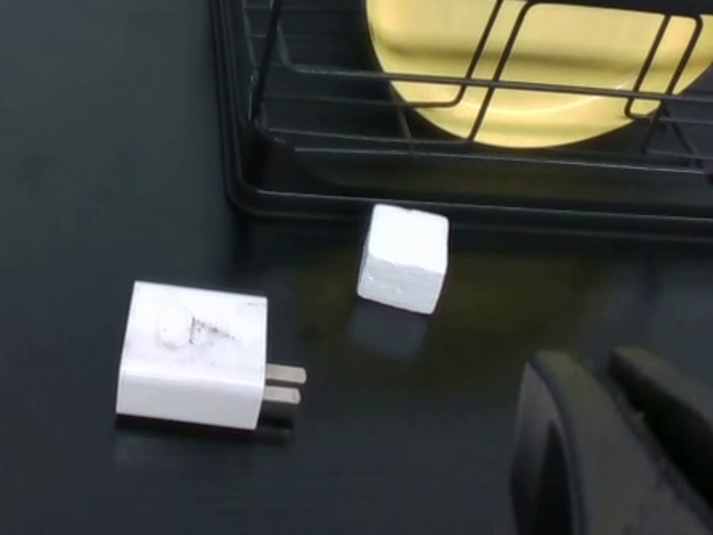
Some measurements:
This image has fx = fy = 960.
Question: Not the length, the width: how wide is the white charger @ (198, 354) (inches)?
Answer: 2.8

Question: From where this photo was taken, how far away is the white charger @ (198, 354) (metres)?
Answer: 0.360

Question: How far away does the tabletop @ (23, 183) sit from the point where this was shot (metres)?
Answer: 0.464

